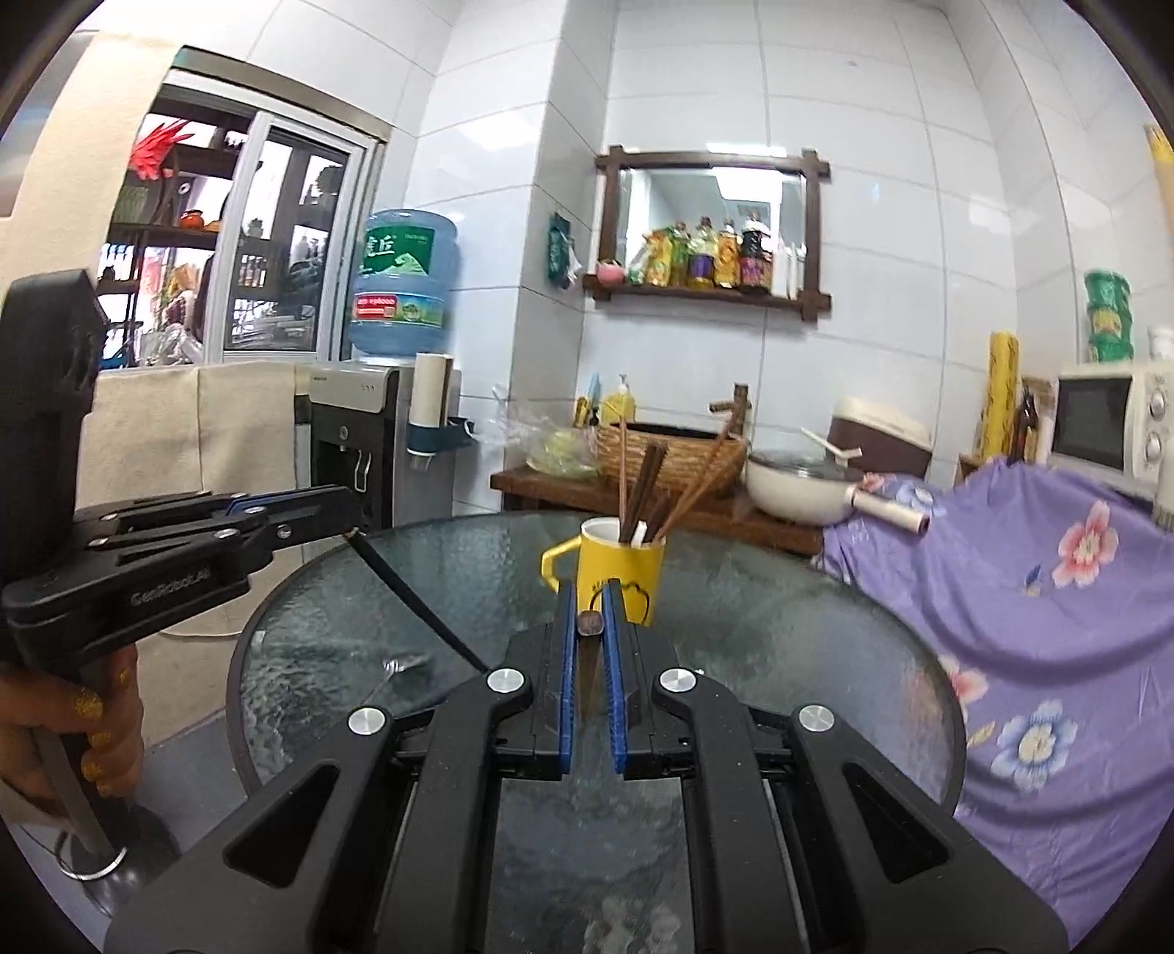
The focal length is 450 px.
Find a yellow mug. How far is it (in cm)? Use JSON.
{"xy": [605, 558], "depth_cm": 42.1}
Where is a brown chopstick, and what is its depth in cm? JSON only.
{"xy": [654, 452], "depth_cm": 32.5}
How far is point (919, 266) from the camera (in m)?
1.005
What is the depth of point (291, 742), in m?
0.226
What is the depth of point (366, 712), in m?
0.065
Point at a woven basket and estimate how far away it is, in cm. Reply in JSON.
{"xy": [690, 445], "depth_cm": 96.8}
